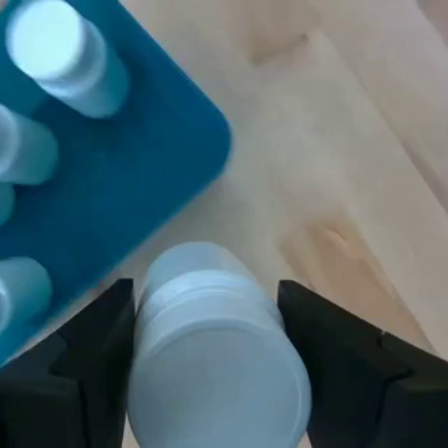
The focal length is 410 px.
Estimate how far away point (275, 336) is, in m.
0.071
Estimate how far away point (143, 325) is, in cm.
8.7
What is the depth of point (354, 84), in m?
0.205
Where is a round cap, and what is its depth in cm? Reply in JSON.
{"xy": [46, 31], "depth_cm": 15.7}
